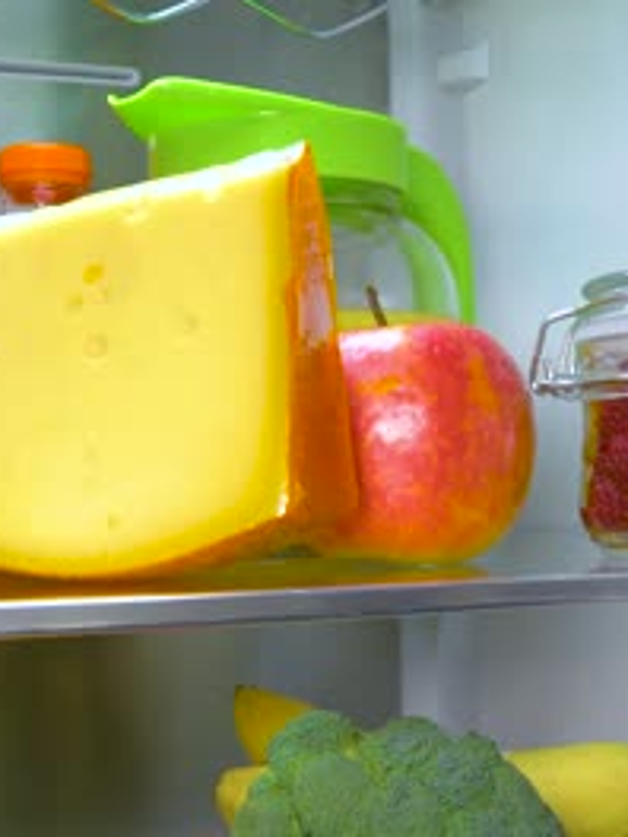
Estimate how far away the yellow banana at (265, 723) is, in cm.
100.4
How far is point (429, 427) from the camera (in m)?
0.843
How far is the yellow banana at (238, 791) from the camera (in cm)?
92.6
